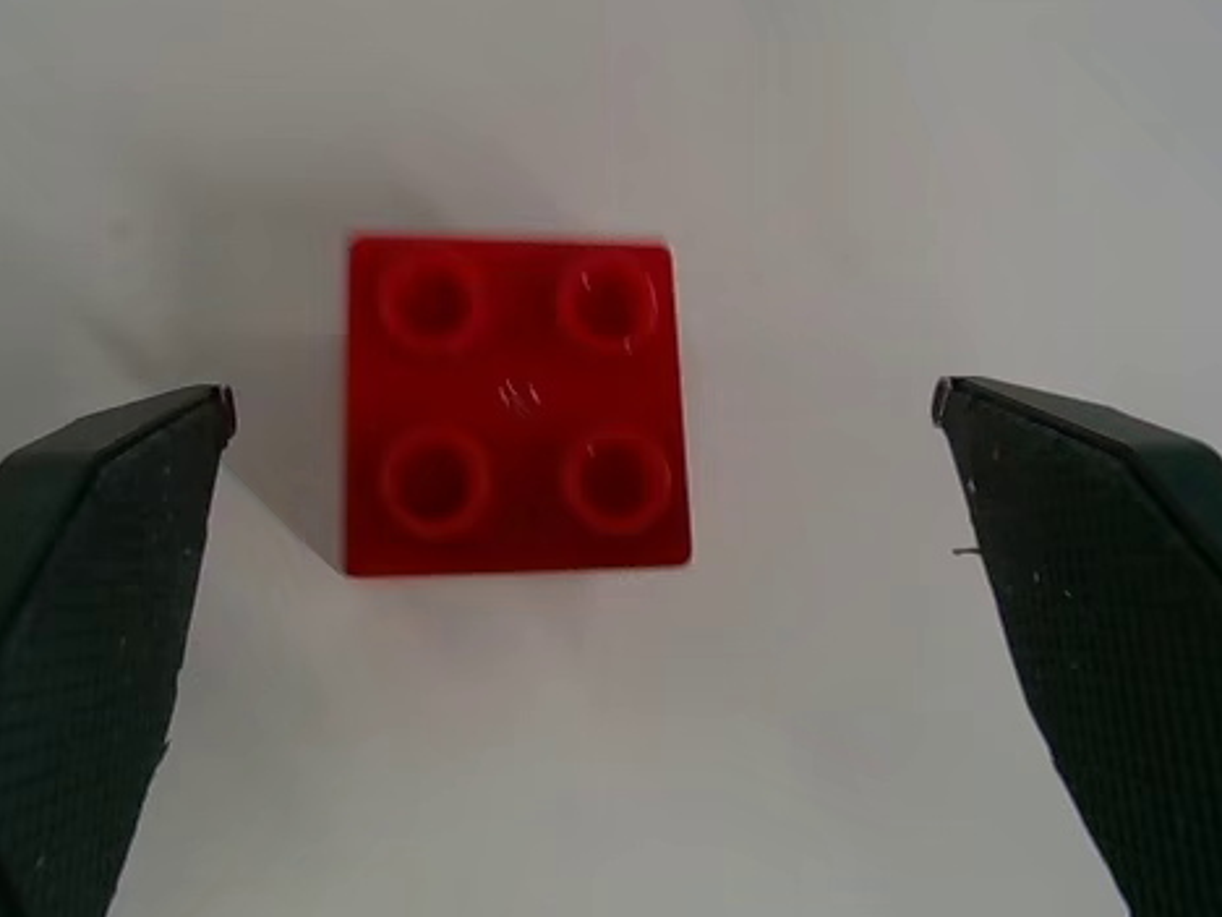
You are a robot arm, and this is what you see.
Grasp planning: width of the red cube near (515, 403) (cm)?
3 cm
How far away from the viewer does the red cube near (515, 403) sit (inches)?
The depth is 4 in.
